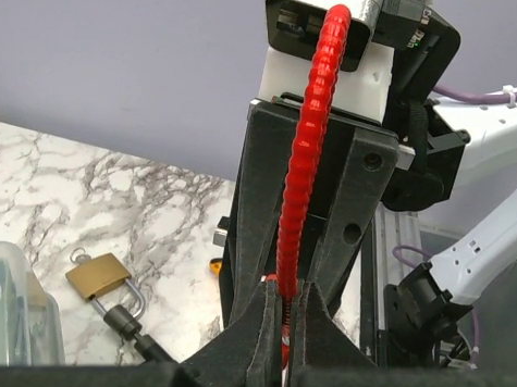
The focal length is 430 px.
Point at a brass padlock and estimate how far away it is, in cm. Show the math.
Location: (100, 274)
Endpoints: (76, 290), (120, 262)
Size in pixels = sqrt((120 - 76)^2 + (290 - 262)^2) = 52 px
Actual size ≈ 6.6 cm
Distance from the camera = focal length * actual size / size in pixels = 430 * 6.6 / 52 = 54.6 cm
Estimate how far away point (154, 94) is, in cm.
72.7
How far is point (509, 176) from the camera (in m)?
0.778
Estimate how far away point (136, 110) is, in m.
0.751
